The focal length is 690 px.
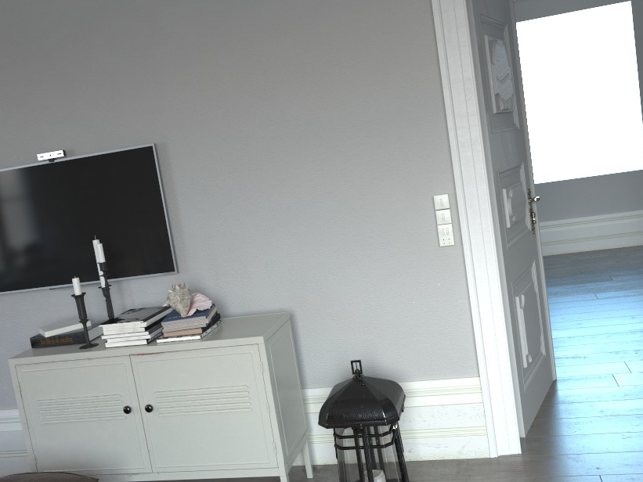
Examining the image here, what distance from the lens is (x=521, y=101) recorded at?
363cm

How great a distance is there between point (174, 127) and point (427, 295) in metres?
1.37

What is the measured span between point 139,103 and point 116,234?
2.03ft

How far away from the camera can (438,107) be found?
2886mm

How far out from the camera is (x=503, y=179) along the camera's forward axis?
10.6 ft

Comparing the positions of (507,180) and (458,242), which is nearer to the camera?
(458,242)

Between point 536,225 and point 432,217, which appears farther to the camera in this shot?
point 536,225

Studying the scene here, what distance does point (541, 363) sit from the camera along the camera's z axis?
11.7ft

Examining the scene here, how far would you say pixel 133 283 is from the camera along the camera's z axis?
10.9 feet

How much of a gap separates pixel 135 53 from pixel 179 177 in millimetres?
589

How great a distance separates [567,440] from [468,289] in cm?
82

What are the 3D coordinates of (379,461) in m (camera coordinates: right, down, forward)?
(0.22, 0.84, 2.63)

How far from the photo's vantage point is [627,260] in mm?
6543

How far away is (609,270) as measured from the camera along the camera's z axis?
6237 mm

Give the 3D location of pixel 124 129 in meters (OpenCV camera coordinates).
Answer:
(-0.91, -0.52, 3.21)

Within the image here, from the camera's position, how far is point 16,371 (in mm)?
2928

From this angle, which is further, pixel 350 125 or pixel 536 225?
pixel 536 225

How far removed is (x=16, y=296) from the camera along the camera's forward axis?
3479mm

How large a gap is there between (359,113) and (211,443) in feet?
4.90

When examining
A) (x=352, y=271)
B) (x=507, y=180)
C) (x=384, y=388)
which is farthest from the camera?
(x=507, y=180)

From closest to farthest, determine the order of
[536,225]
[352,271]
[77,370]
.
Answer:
[77,370] < [352,271] < [536,225]

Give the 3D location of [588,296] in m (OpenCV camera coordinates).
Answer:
(2.09, 0.43, 5.46)

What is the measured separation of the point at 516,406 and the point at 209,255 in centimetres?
156
